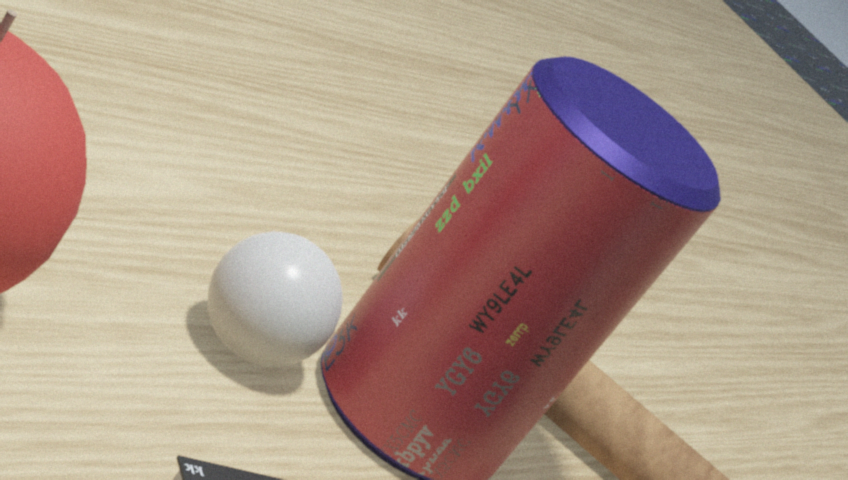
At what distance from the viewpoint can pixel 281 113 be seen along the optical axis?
25.38 inches

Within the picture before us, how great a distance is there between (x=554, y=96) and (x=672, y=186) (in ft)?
0.13

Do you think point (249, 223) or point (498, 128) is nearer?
point (498, 128)

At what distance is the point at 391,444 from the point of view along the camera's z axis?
0.49 m

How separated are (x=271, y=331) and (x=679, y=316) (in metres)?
0.29

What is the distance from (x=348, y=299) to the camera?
56.0 cm

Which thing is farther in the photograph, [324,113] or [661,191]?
[324,113]

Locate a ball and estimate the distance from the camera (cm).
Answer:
(274, 299), 47.0 cm

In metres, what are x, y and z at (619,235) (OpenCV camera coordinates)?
(0.053, -0.001, 0.453)

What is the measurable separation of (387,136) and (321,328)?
0.22 m

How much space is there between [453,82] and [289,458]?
0.35 meters

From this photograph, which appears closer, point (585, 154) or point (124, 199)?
point (585, 154)

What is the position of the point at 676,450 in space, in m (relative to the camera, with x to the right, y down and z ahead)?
(0.085, 0.071, 0.558)

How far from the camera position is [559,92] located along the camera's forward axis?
0.46 meters

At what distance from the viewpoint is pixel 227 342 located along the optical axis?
0.48m

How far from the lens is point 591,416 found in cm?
55.9

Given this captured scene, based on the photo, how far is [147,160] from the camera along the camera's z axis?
55.4 centimetres

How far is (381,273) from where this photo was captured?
500mm
